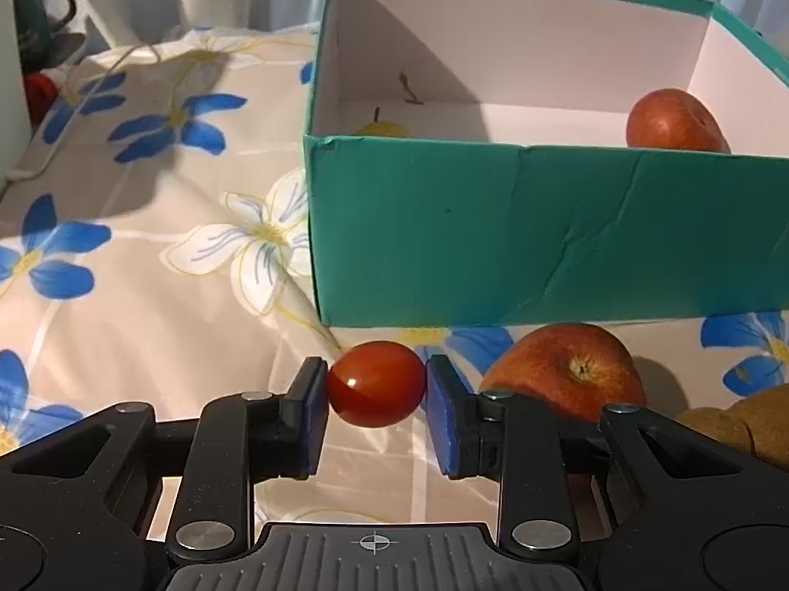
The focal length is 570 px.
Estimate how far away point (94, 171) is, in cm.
35.6
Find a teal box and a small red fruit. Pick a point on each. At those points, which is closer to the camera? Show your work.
Teal box: at (513, 208), depth ≈ 21.6 cm
Small red fruit: at (377, 383), depth ≈ 13.0 cm
Compare the depths: 13.0 < 21.6
Answer: small red fruit
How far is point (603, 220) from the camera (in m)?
0.221
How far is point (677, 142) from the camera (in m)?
0.320
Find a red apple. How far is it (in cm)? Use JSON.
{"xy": [576, 367], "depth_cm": 19.6}
